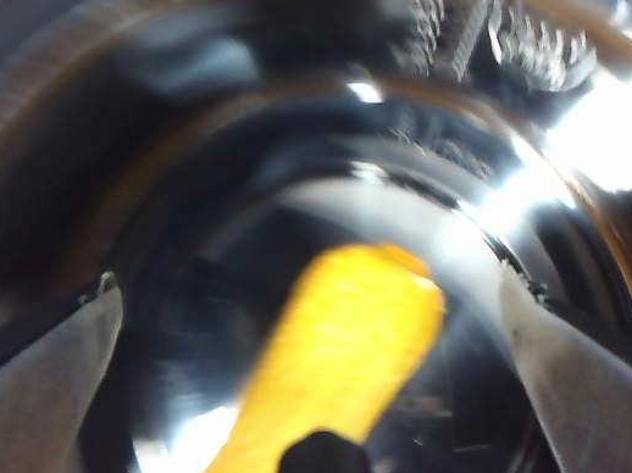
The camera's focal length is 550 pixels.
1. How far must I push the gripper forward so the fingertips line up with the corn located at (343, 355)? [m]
0.005
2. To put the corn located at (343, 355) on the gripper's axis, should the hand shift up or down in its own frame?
down
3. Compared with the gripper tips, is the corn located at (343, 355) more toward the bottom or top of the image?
bottom
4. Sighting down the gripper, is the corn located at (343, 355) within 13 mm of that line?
no
